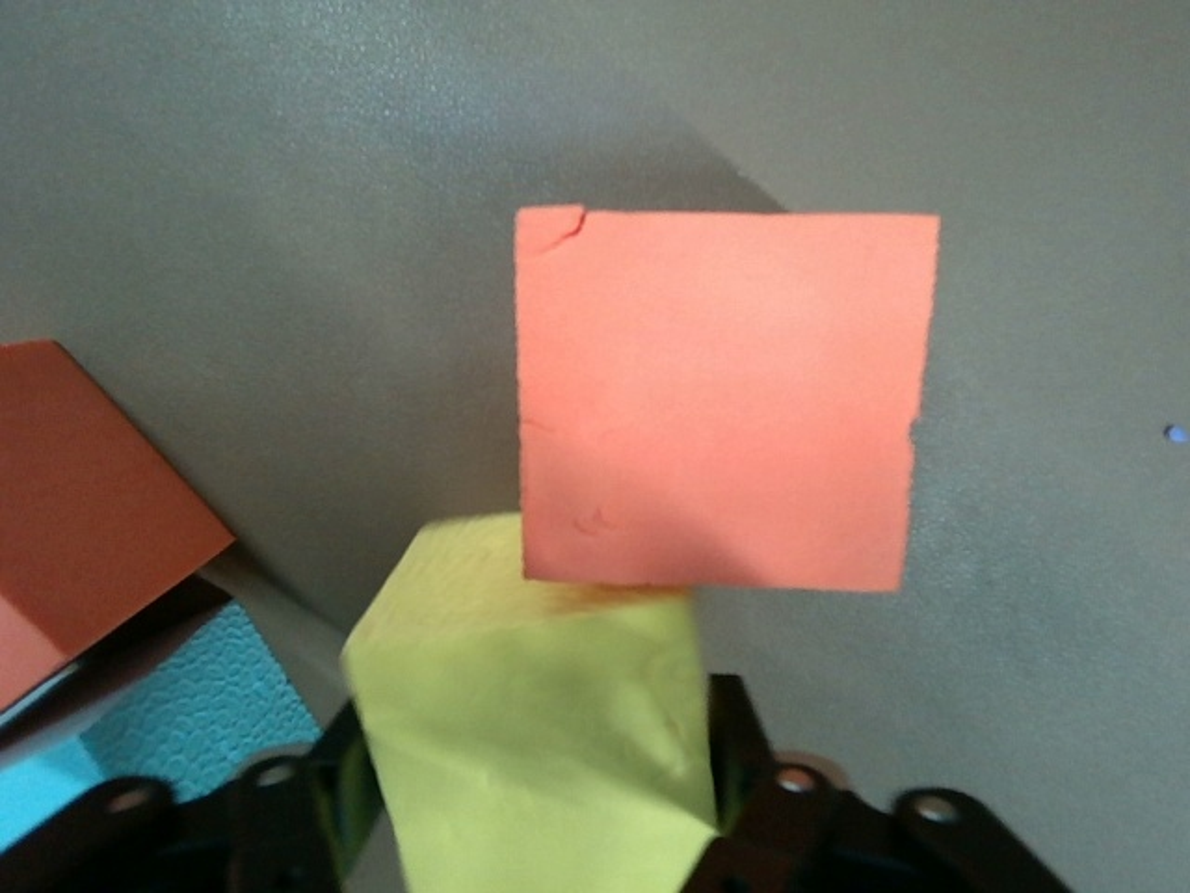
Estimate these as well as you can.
**Which has fewer pixel columns between it and the image's left edge: the yellow block near column 534, row 711 or the orange block near column 720, row 367?**
the yellow block

**A person faces the camera. To push the yellow block near column 534, row 711 toward the orange block near column 720, row 367, which way should they slide it, their left or right?**
left

**Rotating the picture 90 degrees counterclockwise, which would sit farther left, the orange block near column 720, row 367 or the yellow block near column 534, row 711?**
the orange block

